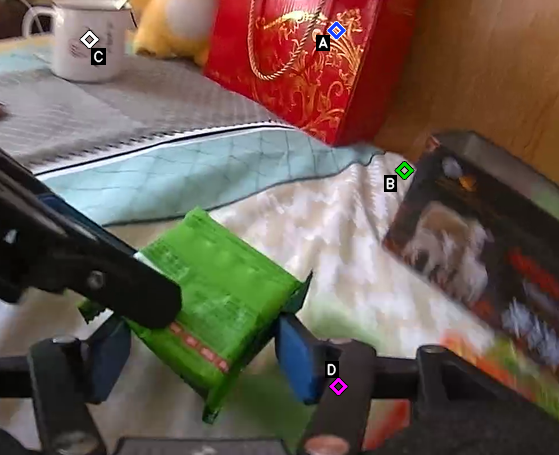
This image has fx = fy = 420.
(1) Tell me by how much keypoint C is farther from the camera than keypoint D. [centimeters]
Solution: 30.3 cm
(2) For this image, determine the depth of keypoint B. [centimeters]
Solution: 41.1 cm
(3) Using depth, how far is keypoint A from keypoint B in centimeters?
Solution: 15.1 cm
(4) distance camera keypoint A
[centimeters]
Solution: 38.8 cm
